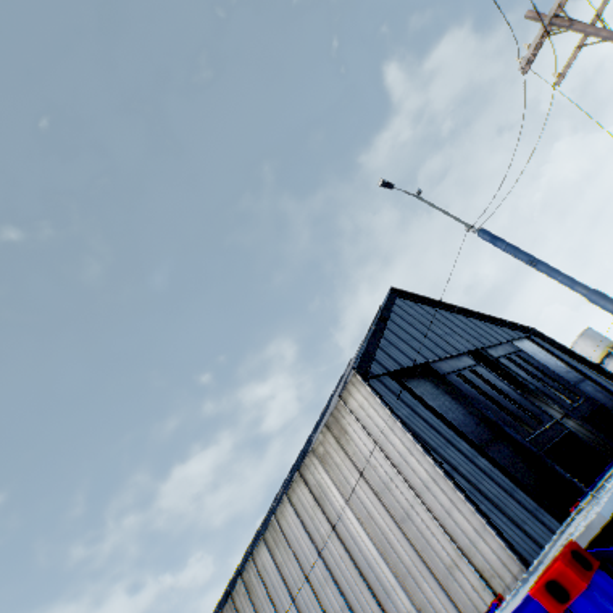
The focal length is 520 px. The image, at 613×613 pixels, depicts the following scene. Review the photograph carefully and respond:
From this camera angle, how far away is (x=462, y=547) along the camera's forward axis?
17.2 m

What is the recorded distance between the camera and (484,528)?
16.6 metres

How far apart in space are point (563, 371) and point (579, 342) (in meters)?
32.3

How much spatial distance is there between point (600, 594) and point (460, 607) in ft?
57.1

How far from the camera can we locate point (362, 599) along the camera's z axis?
66.4 feet

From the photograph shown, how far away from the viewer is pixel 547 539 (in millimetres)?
17808

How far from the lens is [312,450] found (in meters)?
23.1

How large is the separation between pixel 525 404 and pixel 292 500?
1242cm

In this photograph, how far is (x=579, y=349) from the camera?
2464 inches

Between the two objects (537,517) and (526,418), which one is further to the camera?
(526,418)

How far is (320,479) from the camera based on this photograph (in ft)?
74.0

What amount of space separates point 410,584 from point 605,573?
1846 cm

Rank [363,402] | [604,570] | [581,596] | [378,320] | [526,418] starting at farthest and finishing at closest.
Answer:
[378,320] > [526,418] > [363,402] > [604,570] > [581,596]

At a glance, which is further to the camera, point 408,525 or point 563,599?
point 408,525

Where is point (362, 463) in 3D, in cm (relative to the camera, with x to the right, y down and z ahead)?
(214, 616, 2077)

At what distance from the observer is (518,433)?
2338 centimetres

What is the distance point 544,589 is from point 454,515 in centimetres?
1661

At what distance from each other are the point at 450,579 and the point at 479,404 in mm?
8743

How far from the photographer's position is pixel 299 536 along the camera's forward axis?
2332 centimetres

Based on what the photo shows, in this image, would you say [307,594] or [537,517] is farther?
[307,594]

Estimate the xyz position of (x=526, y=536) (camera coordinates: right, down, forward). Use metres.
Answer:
(7.06, 7.40, 17.46)

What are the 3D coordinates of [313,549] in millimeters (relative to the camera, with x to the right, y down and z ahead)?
(263, 10258, 22524)

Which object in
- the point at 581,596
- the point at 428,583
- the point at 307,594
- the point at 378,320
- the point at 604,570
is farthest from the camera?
the point at 378,320
